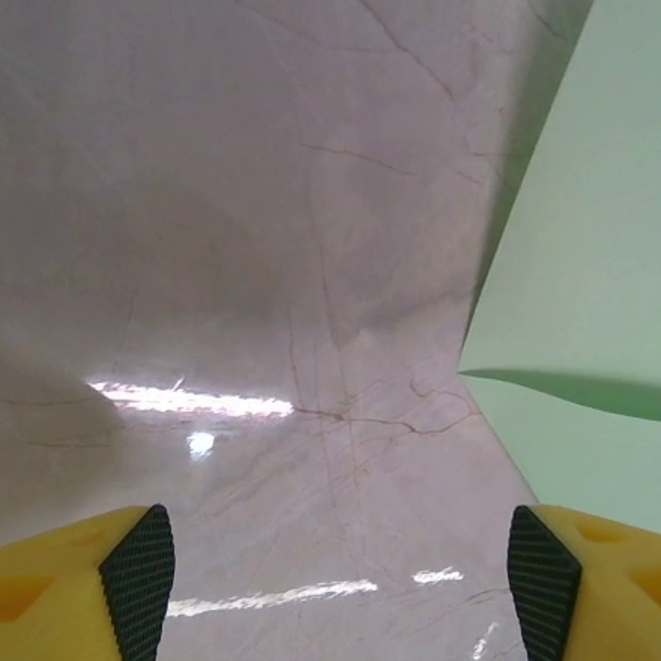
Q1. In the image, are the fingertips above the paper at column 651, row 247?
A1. No.

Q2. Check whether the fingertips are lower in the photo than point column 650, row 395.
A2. Yes.

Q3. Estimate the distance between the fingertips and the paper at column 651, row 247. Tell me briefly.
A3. Looks like 100mm.

